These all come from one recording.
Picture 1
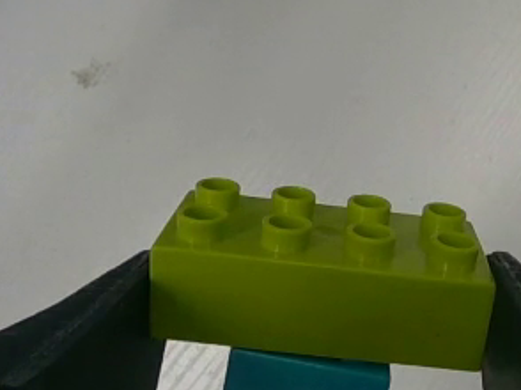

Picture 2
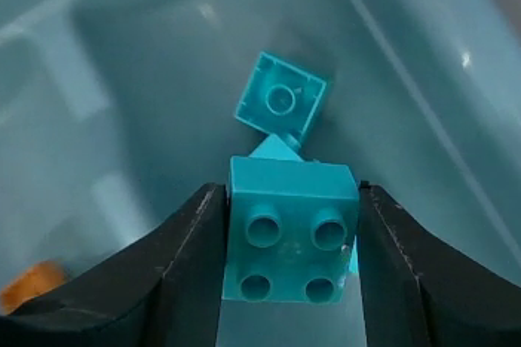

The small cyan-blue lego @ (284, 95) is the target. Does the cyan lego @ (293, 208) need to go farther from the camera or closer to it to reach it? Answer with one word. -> farther
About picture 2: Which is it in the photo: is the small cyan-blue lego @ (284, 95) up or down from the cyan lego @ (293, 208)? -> up
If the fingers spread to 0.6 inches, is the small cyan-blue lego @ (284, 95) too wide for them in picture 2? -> yes
